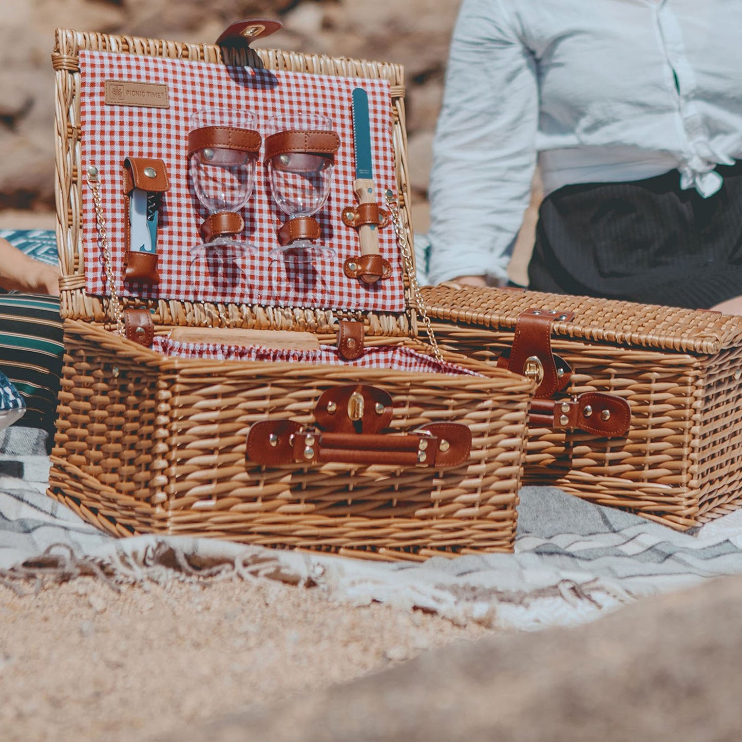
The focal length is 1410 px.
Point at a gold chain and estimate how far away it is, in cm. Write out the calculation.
Location: (411, 271)
Endpoints: (387, 190), (438, 359)
Span in pixels = √((438 − 387)² + (359 − 190)²) = 177 px
True span ≈ 17.8 cm
Depth = focal length × true span ÷ span in pixels = 1410 × 17.8 ÷ 177 = 141.8 cm
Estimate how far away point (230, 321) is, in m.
1.36
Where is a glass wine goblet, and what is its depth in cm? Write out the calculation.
Location: (223, 176)
Endpoints: (221, 261), (223, 110)
Span in pixels = √((223 − 221)² + (261 − 110)²) = 151 px
True span ≈ 14.4 cm
Depth = focal length × true span ÷ span in pixels = 1410 × 14.4 ÷ 151 = 134.5 cm
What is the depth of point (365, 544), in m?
1.17
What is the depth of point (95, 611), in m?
1.06
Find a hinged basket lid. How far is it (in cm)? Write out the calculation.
Location: (183, 213)
Endpoints: (58, 116), (406, 261)
Span in pixels = √((406 − 58)² + (261 − 116)²) = 377 px
True span ≈ 36.5 cm
Depth = focal length × true span ÷ span in pixels = 1410 × 36.5 ÷ 377 = 136.5 cm
